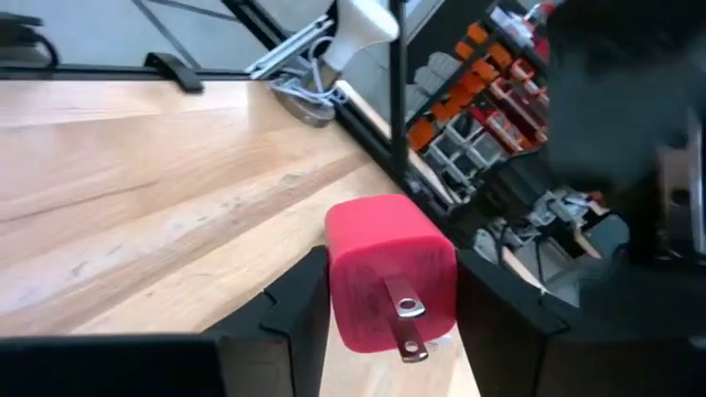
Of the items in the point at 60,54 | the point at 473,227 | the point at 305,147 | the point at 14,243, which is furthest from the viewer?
the point at 473,227

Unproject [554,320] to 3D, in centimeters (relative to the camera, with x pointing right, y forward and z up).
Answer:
(3.5, 6.2, -2.1)

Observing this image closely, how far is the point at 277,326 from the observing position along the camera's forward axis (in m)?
0.06

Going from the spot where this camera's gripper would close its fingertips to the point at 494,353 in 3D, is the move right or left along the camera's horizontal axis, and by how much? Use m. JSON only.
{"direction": "right", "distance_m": 0.019}

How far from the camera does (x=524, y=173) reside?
0.49 m

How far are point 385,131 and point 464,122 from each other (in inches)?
71.90

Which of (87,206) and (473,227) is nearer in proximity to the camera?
(87,206)

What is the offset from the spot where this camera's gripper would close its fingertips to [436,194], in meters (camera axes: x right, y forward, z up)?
(0.127, 0.493, 0.028)

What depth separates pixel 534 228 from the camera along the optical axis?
6.824 feet

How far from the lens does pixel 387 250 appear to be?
8.9 centimetres

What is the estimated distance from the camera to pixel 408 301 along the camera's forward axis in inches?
3.35

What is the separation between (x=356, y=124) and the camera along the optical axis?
575mm

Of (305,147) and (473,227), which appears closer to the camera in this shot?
(305,147)

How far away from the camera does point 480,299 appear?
8.1cm

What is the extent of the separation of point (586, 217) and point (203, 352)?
237.2 cm

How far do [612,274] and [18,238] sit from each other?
0.29 meters

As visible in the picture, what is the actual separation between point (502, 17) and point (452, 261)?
8.517ft

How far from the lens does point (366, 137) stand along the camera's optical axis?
1.869 feet

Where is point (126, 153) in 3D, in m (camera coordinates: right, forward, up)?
(-0.177, 0.275, 0.036)

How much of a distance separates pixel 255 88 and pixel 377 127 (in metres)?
0.22

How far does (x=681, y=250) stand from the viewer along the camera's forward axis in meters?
0.13

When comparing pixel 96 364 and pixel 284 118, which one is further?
pixel 284 118

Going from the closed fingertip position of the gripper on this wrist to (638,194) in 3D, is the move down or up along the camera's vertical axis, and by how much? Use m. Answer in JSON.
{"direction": "up", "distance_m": 0.021}

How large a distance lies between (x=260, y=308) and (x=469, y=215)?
1.714 feet

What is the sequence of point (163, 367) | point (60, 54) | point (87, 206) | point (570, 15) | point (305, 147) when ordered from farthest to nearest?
point (305, 147) → point (60, 54) → point (87, 206) → point (570, 15) → point (163, 367)

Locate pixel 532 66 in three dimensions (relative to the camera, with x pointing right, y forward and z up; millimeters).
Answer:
(964, 1926, 727)

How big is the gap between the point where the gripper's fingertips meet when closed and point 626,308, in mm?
77
